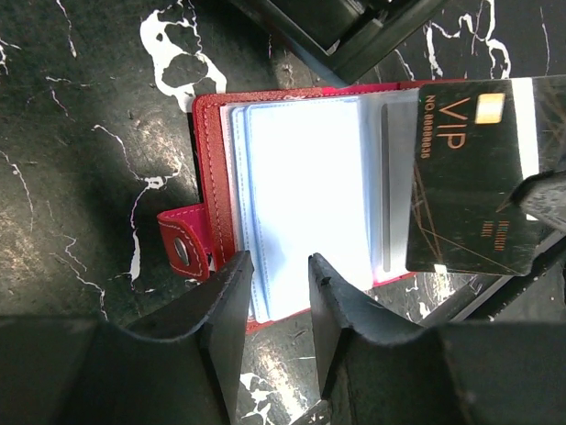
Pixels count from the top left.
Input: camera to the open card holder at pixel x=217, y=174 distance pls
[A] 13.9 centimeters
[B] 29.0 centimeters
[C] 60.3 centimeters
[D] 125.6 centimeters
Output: A
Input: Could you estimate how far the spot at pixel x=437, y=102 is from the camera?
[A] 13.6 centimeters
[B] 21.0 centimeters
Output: A
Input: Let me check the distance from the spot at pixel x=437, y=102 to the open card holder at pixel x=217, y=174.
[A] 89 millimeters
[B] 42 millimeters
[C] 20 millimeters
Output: A
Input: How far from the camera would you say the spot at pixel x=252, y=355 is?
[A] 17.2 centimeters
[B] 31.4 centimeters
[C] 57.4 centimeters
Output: A
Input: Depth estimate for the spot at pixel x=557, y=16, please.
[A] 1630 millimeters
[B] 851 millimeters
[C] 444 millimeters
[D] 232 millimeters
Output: D
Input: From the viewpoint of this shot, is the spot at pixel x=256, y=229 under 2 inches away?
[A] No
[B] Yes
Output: A
